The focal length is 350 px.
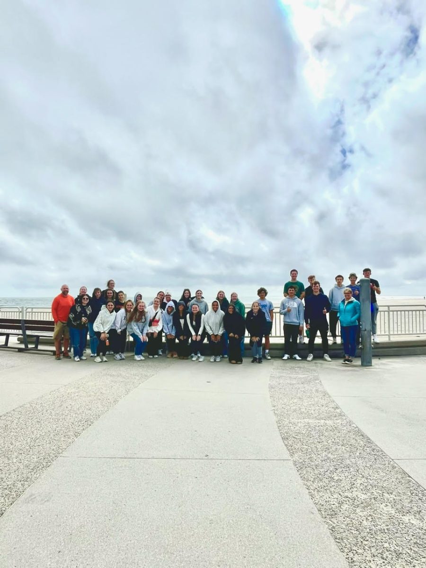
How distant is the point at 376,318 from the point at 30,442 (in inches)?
364

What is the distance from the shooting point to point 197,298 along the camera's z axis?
9578mm

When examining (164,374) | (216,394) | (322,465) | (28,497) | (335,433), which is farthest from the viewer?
(164,374)

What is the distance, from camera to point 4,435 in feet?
12.9

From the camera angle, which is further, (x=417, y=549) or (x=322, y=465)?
(x=322, y=465)

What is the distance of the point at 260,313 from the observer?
28.9 feet

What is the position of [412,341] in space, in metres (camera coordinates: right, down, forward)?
(5.79, 1.65, 10.02)

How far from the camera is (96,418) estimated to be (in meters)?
4.50

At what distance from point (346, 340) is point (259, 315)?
2.32 meters

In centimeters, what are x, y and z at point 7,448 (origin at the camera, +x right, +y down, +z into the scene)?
(-214, 171, 360)

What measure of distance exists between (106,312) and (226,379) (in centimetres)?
377

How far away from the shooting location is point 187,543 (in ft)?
7.27

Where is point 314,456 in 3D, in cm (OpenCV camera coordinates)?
(102, 173, 347)

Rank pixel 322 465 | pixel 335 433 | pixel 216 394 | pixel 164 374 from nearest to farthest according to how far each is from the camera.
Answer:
pixel 322 465 < pixel 335 433 < pixel 216 394 < pixel 164 374

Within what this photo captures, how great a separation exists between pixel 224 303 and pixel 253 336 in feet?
4.30

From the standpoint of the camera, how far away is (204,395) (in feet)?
18.7

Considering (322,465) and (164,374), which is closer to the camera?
(322,465)

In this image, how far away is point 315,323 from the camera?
29.4 ft

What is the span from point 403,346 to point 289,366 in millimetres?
4138

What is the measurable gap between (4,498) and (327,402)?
4341mm

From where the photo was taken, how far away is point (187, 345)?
9211 millimetres

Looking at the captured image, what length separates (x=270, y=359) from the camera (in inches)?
364

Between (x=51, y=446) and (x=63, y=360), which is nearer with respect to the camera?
(x=51, y=446)
